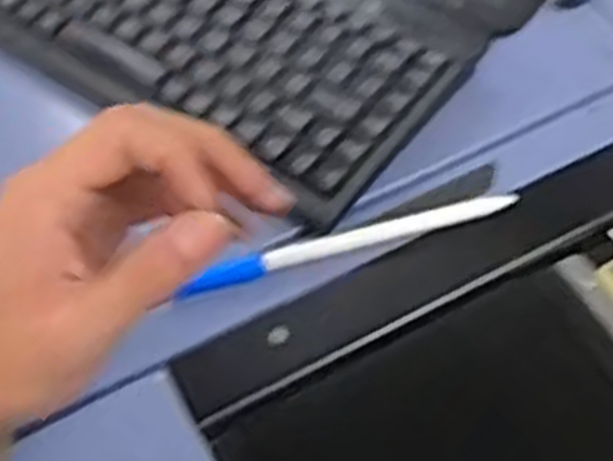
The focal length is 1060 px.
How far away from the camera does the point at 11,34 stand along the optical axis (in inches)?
23.89

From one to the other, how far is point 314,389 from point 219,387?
0.136 ft

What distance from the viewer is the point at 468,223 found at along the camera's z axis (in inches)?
20.21

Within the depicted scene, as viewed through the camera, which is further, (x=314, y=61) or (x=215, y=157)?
(x=314, y=61)

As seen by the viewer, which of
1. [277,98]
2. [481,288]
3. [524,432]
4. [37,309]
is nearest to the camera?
[37,309]

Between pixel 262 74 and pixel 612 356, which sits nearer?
pixel 612 356

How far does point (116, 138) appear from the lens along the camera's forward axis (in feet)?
1.139

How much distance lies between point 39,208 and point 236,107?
0.206 m

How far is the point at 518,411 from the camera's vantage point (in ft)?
1.472

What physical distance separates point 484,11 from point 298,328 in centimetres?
23.2

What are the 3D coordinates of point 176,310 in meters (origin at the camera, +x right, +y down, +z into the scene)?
(-0.059, 0.036, 0.492)

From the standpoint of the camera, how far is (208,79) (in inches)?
21.80

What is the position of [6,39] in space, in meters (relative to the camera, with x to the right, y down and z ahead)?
(-0.172, -0.110, 0.608)

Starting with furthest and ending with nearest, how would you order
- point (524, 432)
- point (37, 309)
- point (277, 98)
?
1. point (277, 98)
2. point (524, 432)
3. point (37, 309)

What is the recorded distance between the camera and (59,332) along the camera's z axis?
34.5cm

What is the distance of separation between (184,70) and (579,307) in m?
0.236

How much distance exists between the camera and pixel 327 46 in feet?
1.829

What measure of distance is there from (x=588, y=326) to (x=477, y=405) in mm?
63

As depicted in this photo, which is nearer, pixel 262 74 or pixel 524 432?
pixel 524 432

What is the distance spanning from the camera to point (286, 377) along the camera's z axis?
47.5cm

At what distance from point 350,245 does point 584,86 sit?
16.5cm

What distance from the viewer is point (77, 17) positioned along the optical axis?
1.950 feet

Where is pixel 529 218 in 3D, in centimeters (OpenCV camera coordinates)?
(10.8, -0.6, 51.4)
